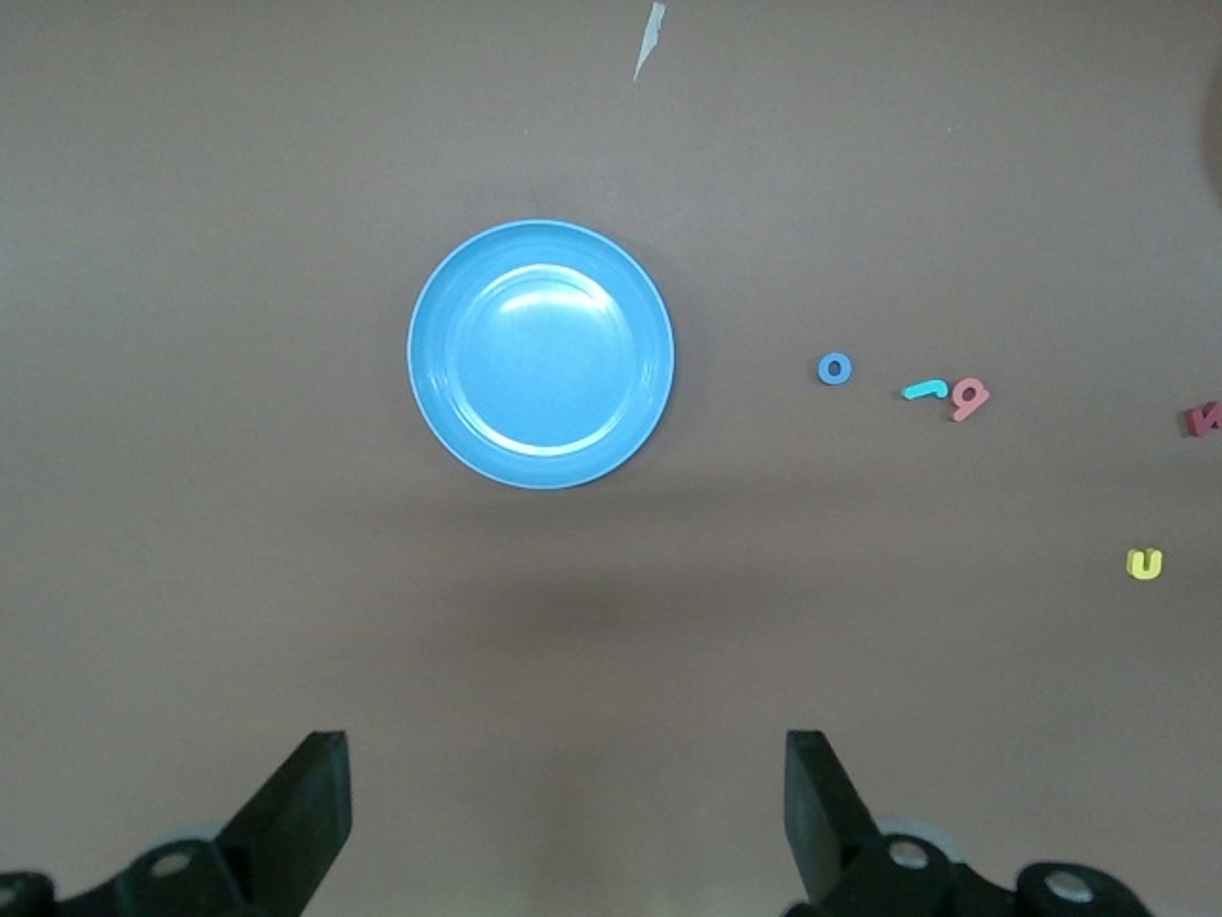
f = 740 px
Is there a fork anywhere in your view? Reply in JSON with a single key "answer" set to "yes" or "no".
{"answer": "no"}

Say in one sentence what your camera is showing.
My camera shows a round blue plate and a few small colourful letter-like pieces on a plain grey-brown surface, with my two dark gripper fingers at the bottom.

Let me know the depth of the blue plate located at (543, 354). Tell me briefly.
Its depth is about 56.6 cm.

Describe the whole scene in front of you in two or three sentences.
I'm looking down at a plain grey-brown surface with an empty, shiny blue plate left of centre. To the right are scattered small pieces shaped like letters or numbers, in blue, turquoise, pink, dark red and yellow. A pale sliver of material lies at the top edge, and my black gripper fingers reach in from the bottom corners.

Quick one: is the blue plate located at (543, 354) under 40 cm wide? Write 1 for yes and 0 for no.
1

